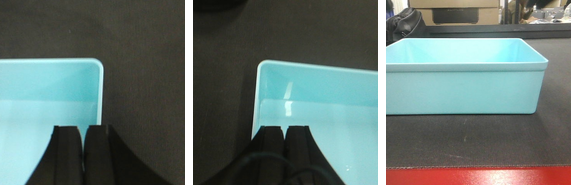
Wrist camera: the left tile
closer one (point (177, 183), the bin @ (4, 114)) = point (177, 183)
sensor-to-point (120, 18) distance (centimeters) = 40
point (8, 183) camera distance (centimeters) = 31
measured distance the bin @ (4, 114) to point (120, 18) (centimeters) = 26
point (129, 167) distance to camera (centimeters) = 8
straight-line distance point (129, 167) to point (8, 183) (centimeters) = 27
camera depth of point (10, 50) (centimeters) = 40
